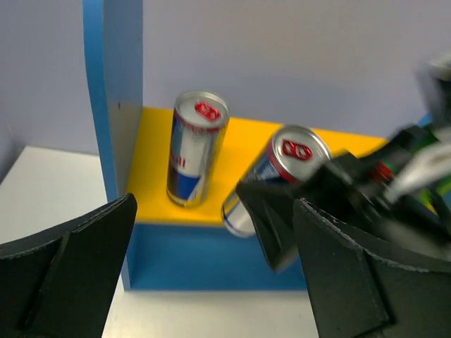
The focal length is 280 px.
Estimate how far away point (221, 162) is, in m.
0.396
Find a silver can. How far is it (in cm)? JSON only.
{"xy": [201, 112], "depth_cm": 24.9}
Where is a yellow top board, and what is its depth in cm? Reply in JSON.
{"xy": [246, 135], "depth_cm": 44.4}
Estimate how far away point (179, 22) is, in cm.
46.3
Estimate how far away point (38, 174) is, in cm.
62.2
